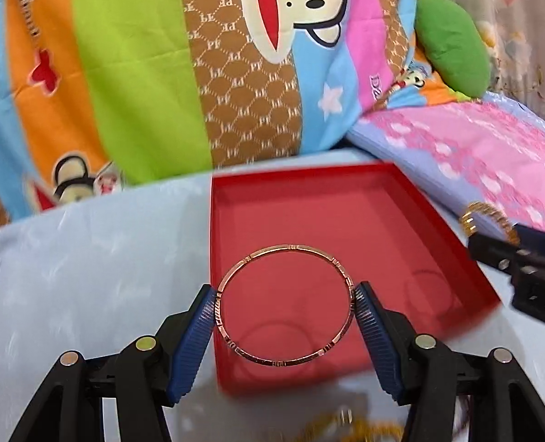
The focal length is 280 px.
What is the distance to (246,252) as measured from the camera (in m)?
0.301

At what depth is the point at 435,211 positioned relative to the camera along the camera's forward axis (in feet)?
0.899

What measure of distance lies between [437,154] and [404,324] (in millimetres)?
406

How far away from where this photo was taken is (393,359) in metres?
0.067

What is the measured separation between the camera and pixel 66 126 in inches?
11.21

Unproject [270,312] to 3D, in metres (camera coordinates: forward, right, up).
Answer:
(0.246, -0.002, -0.083)

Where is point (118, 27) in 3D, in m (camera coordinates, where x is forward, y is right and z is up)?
(0.242, -0.190, 0.232)

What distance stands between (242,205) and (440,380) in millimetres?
320

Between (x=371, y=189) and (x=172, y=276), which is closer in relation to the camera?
(x=172, y=276)

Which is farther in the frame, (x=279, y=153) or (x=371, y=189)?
(x=279, y=153)

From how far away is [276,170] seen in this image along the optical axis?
1.100 ft

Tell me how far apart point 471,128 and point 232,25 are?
1.721 feet

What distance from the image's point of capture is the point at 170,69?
301mm

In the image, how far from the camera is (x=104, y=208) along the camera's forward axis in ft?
1.077

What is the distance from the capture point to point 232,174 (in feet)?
1.076

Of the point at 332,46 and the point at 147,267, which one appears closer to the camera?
the point at 147,267

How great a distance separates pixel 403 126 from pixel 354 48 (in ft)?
0.562
